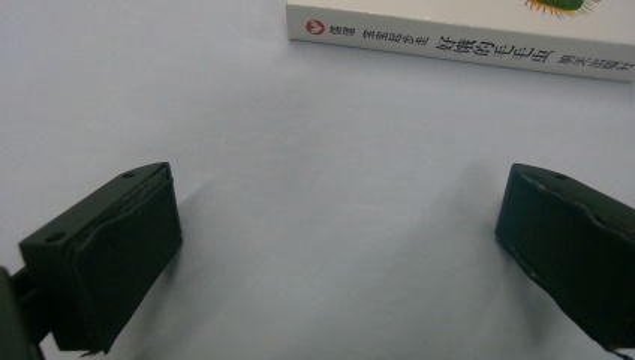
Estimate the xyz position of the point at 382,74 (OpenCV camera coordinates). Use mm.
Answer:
(24, -39, 120)

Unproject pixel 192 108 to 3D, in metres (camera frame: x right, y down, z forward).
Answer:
(-0.044, -0.025, 0.113)

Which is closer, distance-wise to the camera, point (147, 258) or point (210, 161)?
point (147, 258)

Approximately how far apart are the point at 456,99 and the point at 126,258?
11.1 centimetres

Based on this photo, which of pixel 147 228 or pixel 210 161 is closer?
pixel 147 228

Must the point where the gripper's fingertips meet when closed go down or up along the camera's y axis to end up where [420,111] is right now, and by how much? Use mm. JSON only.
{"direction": "up", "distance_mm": 26}

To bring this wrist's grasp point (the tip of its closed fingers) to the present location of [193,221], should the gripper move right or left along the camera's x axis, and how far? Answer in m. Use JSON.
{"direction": "left", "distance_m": 0.047}

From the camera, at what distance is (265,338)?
0.279ft

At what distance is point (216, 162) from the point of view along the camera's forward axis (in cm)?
10.5

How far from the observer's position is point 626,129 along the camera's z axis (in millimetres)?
112

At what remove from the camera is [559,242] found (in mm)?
65

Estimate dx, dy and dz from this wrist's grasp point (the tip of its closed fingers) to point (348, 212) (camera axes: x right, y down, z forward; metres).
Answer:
(-0.001, 0.008, -0.013)

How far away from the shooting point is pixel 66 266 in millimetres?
50

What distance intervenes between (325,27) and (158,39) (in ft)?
0.215

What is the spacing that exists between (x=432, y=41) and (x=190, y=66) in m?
0.088

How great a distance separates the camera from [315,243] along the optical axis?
0.095 m

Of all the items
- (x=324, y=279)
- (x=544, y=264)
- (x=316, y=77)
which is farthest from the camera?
(x=316, y=77)

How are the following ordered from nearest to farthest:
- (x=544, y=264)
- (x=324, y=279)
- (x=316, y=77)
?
(x=544, y=264) → (x=324, y=279) → (x=316, y=77)

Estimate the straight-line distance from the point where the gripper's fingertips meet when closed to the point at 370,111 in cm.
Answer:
2.7

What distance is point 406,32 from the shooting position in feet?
0.375

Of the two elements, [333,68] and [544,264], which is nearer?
[544,264]

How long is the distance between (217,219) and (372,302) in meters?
0.050

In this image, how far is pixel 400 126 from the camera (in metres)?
0.111

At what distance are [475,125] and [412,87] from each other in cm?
2.5

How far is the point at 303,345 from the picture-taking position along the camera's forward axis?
0.277ft

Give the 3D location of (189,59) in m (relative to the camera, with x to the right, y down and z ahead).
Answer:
(-0.048, -0.045, 0.122)

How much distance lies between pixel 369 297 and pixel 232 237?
42mm
